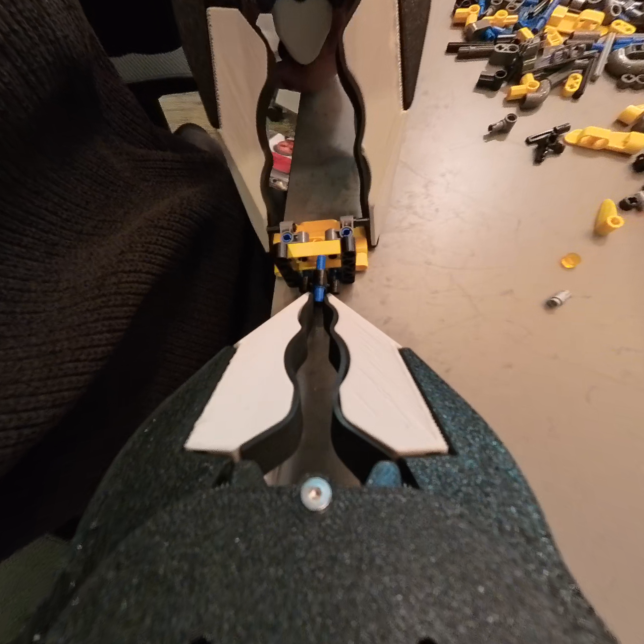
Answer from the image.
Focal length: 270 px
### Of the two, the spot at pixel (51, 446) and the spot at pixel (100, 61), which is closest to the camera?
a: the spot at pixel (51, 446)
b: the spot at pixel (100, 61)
a

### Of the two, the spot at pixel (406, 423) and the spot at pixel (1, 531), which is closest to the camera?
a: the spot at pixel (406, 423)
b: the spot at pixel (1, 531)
a

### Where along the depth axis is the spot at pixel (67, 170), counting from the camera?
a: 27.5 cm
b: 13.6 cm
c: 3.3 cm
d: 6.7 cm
b

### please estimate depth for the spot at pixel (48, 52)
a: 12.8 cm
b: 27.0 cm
a

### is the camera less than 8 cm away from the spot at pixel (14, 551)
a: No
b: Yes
a

